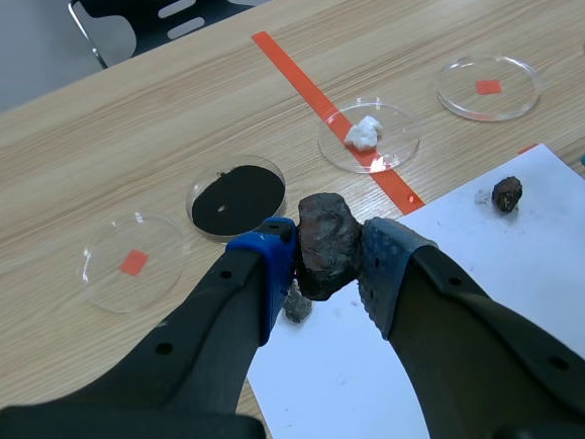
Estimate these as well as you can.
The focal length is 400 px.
Q1. Grasp planning: width of the brownish-grey mineral located at column 507, row 192 (centimeters)? No need to be exact.
A1. approximately 2 centimetres

Q2. What's the as-the-crow-flies distance from the brownish-grey mineral located at column 507, row 192 to the white paper located at column 332, row 387 (centimeters)? No need to be exact.
A2. approximately 19 centimetres

